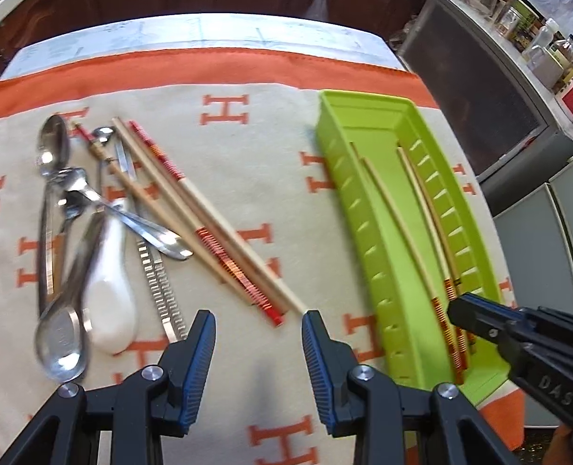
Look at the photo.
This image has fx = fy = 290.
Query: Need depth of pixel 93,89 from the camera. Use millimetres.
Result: about 245 mm
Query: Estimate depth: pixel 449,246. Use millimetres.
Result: about 257 mm
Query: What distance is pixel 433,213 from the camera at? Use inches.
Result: about 10.6 in
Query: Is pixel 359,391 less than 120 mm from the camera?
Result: yes
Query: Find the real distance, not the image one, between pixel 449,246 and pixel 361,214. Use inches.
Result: about 4.4 in
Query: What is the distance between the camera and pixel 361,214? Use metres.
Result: about 0.222 m
